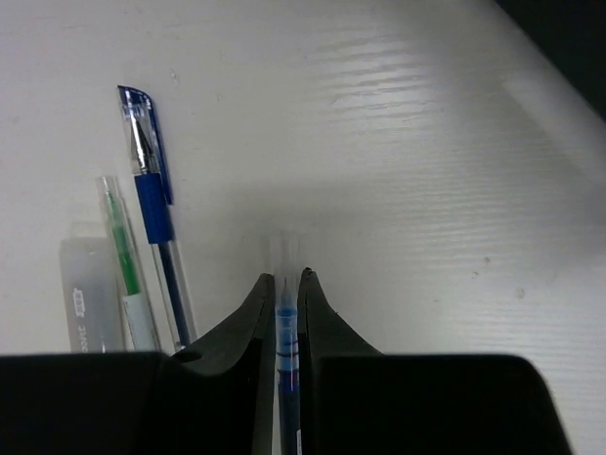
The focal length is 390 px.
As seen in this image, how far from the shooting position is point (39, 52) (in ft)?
0.554

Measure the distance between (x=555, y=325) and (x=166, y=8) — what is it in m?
0.203

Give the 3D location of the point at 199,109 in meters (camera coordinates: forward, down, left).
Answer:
(0.161, -0.049, 0.043)

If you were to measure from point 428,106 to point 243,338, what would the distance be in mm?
112

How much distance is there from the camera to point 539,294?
0.152m

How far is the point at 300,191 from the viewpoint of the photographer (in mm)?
160

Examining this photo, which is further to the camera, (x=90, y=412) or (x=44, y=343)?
(x=44, y=343)

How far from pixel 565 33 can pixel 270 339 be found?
0.375 feet

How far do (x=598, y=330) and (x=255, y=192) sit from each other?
0.488 ft

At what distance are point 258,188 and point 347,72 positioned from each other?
5.8 centimetres

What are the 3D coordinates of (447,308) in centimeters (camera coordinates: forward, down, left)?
(15.9, 3.4, -6.0)

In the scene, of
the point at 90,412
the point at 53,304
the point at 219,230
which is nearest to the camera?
the point at 90,412

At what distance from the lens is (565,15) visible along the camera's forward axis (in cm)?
10.2

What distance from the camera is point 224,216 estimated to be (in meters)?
0.167

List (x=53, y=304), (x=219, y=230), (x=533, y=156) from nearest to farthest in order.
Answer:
(x=533, y=156), (x=219, y=230), (x=53, y=304)

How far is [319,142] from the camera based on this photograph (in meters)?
0.156

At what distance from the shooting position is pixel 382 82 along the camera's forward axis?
148mm

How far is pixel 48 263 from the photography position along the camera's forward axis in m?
0.186

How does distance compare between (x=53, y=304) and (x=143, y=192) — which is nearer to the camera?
(x=143, y=192)

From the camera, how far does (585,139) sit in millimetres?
140

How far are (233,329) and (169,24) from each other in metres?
0.132

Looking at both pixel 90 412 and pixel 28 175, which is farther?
pixel 28 175

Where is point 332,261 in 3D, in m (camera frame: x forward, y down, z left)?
(0.163, 0.014, -0.013)
